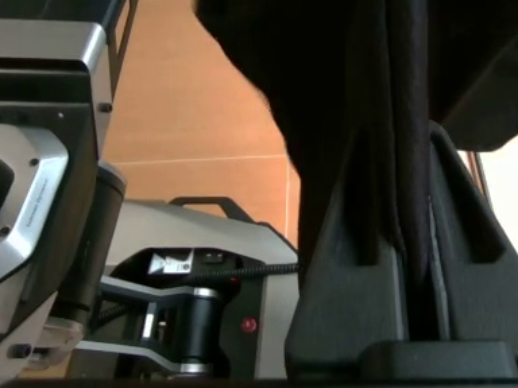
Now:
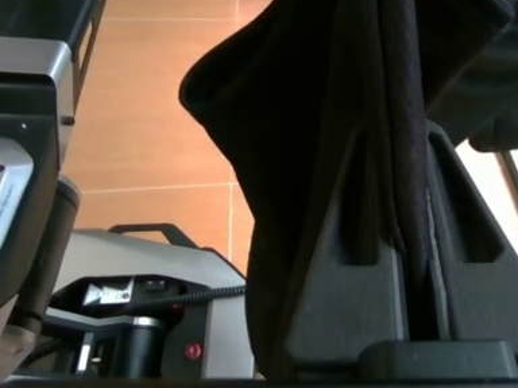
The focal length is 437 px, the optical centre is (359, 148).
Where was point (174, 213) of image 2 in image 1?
[234, 184]
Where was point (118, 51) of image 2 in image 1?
[178, 22]
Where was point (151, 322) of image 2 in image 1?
[211, 293]
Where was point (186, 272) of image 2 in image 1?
[242, 247]
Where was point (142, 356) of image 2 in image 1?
[202, 326]
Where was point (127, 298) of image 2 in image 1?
[188, 269]
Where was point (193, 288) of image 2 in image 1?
[249, 263]
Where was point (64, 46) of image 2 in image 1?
[97, 28]
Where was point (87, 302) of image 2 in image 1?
[151, 271]
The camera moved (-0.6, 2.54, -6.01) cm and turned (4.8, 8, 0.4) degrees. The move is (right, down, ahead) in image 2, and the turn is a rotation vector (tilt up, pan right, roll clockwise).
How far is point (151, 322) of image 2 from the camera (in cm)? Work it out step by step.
In image 1: (211, 293)
Lens distortion: small
Corrected for the turn = (211, 293) rotated by (-4.8, -8, -0.4) degrees = (134, 347)
Shift in y = 347 - 322 = 25 px
Pixels from centre = 347 - 148 = 199 px
Depth = (focal length * move down - pixels from centre * move ahead) / shift = (437 * 2.54 - 199 * (-6.01)) / 25 = (1109.98 - (-1195.99)) / 25 = 2305.97 / 25 = 92.2 cm
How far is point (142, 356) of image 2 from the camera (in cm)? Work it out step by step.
In image 1: (202, 326)
Lens distortion: small
Corrected for the turn = (202, 326) rotated by (-4.8, -8, -0.4) degrees = (122, 385)
Shift in y = 385 - 356 = 29 px
Pixels from centre = 385 - 148 = 237 px
Depth = (focal length * move down - pixels from centre * move ahead) / shift = (437 * 2.54 - 237 * (-6.01)) / 29 = (1109.98 - (-1424.37)) / 29 = 2534.35 / 29 = 87.4 cm
